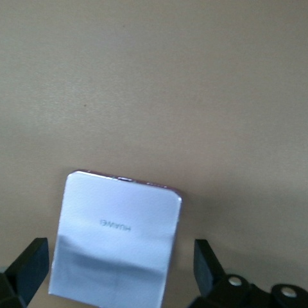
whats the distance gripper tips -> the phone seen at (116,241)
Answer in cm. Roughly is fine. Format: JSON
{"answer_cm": 1}
